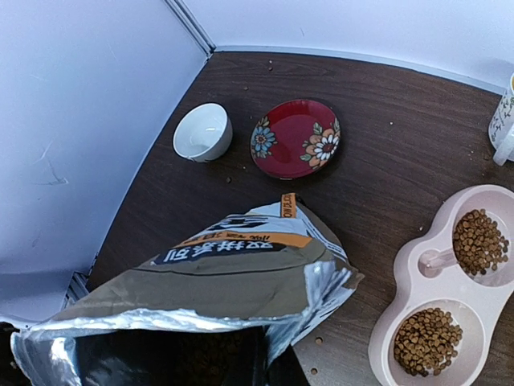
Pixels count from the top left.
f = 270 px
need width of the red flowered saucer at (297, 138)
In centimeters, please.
~15.4cm.
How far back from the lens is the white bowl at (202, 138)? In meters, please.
~0.521m.
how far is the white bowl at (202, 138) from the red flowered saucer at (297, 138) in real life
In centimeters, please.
~18.8cm.
